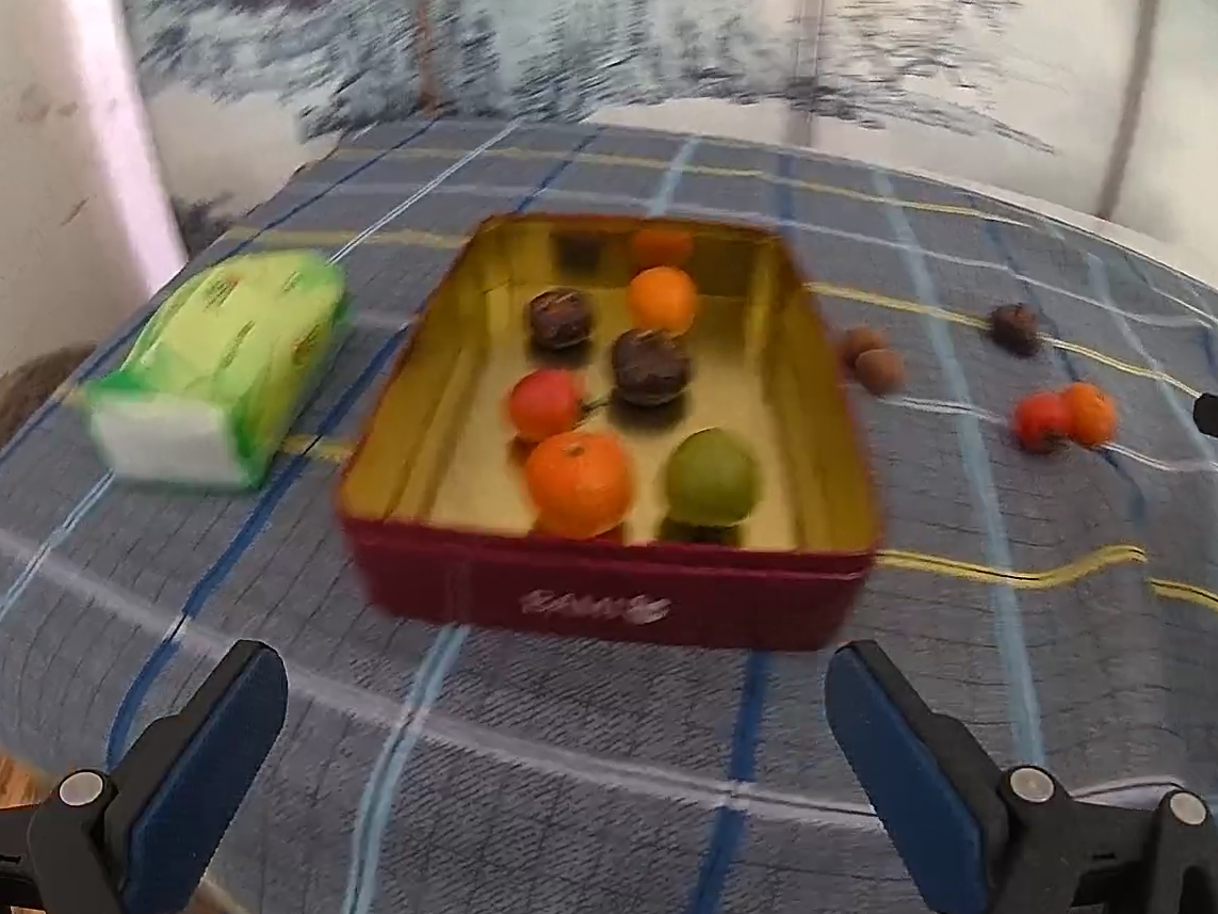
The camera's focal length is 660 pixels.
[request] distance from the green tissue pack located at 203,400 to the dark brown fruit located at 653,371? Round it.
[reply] 8 inches
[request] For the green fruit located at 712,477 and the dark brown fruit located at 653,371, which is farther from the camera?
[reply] The dark brown fruit
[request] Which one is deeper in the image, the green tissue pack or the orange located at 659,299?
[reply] The orange
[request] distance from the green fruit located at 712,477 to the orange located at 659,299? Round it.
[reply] 5 inches
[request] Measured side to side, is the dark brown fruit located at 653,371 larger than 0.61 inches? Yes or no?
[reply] Yes
